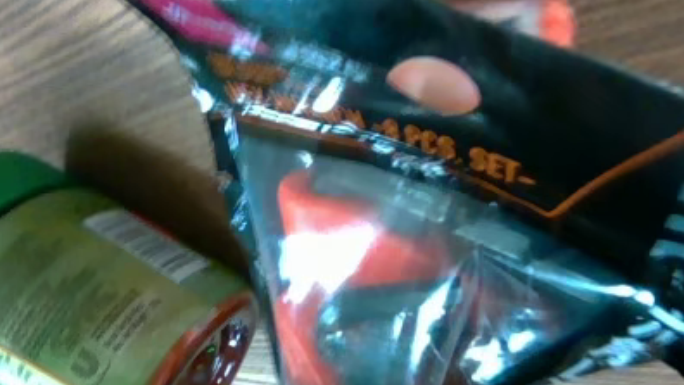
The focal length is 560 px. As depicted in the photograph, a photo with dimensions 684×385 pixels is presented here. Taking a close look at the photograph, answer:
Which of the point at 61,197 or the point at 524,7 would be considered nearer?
the point at 524,7

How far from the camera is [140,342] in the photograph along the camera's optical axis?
12.2cm

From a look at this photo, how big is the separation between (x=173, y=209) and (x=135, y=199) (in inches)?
0.62

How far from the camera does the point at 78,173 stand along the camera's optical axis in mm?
182

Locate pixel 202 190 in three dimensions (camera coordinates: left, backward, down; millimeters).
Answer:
(39, -156, 0)

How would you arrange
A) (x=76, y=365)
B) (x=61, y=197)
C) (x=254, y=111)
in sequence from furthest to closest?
1. (x=61, y=197)
2. (x=76, y=365)
3. (x=254, y=111)

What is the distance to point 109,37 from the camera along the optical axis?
0.462 feet

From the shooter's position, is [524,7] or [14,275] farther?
[14,275]

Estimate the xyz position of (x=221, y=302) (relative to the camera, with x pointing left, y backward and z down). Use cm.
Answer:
(3.0, -13.7, 2.7)

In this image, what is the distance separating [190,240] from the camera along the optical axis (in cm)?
17.2

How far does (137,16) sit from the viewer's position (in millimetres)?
133

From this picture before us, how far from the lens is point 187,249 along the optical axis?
0.149 metres

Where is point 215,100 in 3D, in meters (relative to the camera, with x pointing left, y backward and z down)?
(0.019, -0.084, -0.014)

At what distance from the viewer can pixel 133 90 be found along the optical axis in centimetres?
14.7

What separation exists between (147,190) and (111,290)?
1.86 inches

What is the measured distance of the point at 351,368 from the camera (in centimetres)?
8.2

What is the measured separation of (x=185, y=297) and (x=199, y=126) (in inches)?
1.70

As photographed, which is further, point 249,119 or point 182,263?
point 182,263

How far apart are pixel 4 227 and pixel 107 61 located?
0.049m

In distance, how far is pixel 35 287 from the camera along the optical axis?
127 mm

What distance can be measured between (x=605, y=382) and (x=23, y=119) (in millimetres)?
185

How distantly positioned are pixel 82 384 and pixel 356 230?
8.0 centimetres

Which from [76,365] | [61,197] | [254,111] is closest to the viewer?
[254,111]
